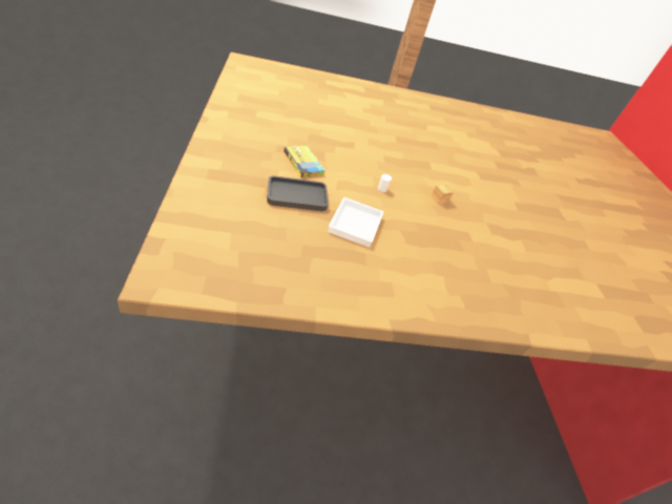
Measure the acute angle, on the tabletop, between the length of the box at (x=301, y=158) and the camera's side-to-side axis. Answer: 64°
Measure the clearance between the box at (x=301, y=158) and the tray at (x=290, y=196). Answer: 23 mm
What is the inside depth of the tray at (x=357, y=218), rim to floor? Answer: 12 mm
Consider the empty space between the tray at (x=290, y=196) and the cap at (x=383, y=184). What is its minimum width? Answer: 117 mm
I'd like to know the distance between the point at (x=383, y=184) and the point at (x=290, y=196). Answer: 199 mm
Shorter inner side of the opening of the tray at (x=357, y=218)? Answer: 74 mm
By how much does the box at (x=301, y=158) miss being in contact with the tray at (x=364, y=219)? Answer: 92 mm
